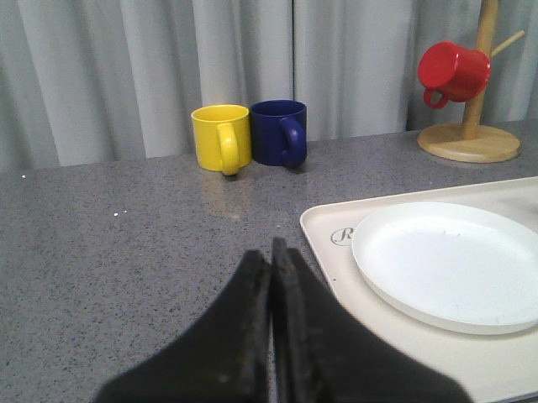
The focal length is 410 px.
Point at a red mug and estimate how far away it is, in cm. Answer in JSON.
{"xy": [452, 70], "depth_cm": 55.1}
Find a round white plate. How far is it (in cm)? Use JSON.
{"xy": [455, 266], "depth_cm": 39.7}
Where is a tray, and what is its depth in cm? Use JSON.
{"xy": [496, 367], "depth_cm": 29.8}
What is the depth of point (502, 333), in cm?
32.2
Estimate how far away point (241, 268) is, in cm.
10.3
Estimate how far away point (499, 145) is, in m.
0.634
